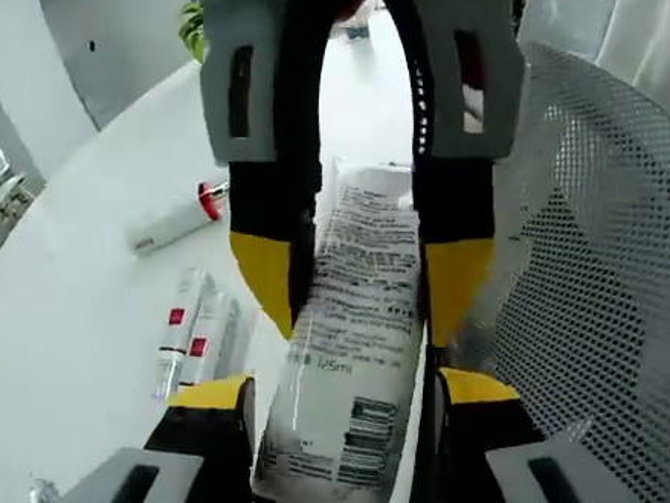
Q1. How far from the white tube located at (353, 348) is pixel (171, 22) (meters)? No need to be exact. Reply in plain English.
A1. The estimated distance from the white tube located at (353, 348) to pixel (171, 22) is 2.99m.

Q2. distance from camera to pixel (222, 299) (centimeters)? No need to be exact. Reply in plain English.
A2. From where the picture was taken, pixel (222, 299) is about 24cm away.

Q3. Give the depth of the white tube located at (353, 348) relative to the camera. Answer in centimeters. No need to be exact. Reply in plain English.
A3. The camera sees the white tube located at (353, 348) at a depth of 10cm.

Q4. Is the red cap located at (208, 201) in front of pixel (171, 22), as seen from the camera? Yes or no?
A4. yes

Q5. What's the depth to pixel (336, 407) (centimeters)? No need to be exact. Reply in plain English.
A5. Pixel (336, 407) lies at roughly 8cm from the camera.

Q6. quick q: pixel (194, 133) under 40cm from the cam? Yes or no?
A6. no

